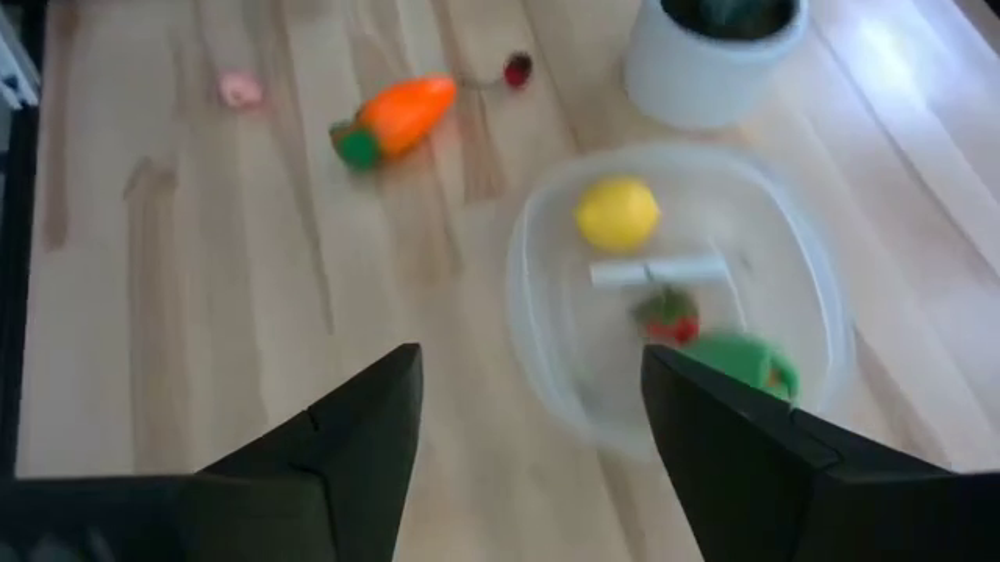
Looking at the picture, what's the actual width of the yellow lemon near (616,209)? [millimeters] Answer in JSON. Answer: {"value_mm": 47}
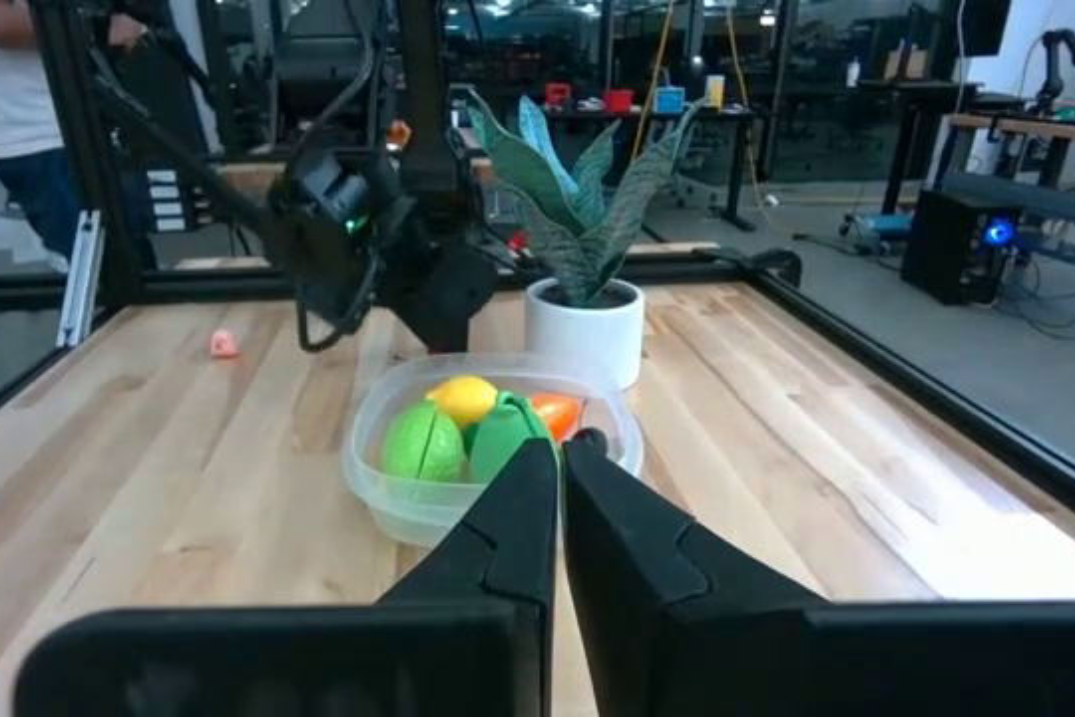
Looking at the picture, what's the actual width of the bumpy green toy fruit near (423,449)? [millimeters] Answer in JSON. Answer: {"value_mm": 45}
